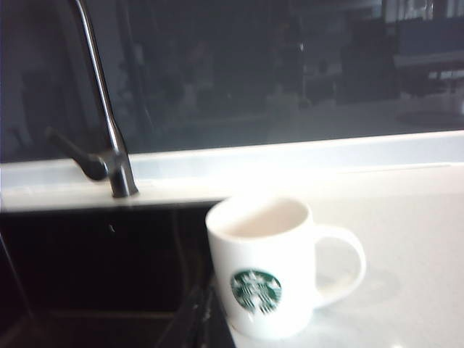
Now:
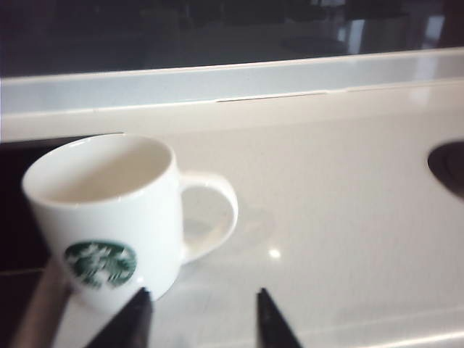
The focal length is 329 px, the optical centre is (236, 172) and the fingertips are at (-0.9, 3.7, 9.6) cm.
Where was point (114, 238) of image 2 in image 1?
[266, 269]
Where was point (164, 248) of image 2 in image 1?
[303, 287]
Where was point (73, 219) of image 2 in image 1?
[239, 250]
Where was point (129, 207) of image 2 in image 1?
[278, 246]
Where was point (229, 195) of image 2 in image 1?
[358, 250]
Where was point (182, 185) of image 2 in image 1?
[316, 237]
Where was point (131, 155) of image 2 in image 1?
[276, 209]
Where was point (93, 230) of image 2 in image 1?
[252, 260]
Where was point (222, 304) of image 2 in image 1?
out of view
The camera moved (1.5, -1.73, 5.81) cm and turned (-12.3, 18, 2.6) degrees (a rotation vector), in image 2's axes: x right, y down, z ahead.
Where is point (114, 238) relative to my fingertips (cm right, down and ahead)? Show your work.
In image 1: (266, 269)
Lens distortion: small
Corrected for the turn = (266, 269) rotated by (12.3, -18, -2.6) degrees = (165, 197)
Parallax in x = 165 − 114 = 51 px
Pixels from centre = 165 − 236 = -71 px
Depth = (focal length × move right − pixels from centre × move ahead) ÷ parallax = (329 × 1.5 − (-71) × 5.81) ÷ 51 = (493.5 − (-412.51)) ÷ 51 = 906.01 ÷ 51 = 17.8 cm
Right of the camera = (x − centre x) × depth ÷ focal length = (114 − 236) × 17.8 ÷ 329 = -6.6 cm
Down from the camera = (y − centre y) × depth ÷ focal length = (238 − 172) × 17.8 ÷ 329 = 3.6 cm
From the fingertips = (right, down, depth) − fingertips = (-6.6, 3.6, 17.8) − (-0.9, 3.7, 9.6) = (-5.7, -0.1, 8.2) cm
If I closed now, would that point be between the fingertips? no
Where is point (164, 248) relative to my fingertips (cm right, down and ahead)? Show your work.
In image 1: (303, 287)
Lens distortion: small
Corrected for the turn = (303, 287) rotated by (12.3, -18, -2.6) degrees = (201, 210)
Parallax in y = 210 − 248 = -38 px
Pixels from centre = 210 − 172 = 38 px
Depth = (focal length × move down − pixels from centre × move ahead) ÷ parallax = (329 × (-1.73) − 38 × 5.81) ÷ (-38) = (-569.17 − 220.78) ÷ (-38) = -789.95 ÷ (-38) = 20.8 cm
Right of the camera = (x − centre x) × depth ÷ focal length = (164 − 236) × 20.8 ÷ 329 = -4.6 cm
Down from the camera = (y − centre y) × depth ÷ focal length = (248 − 172) × 20.8 ÷ 329 = 4.8 cm
From the fingertips = (right, down, depth) − fingertips = (-4.6, 4.8, 20.8) − (-0.9, 3.7, 9.6) = (-3.7, 1.1, 11.2) cm
If I closed now, would that point be between the fingertips? no
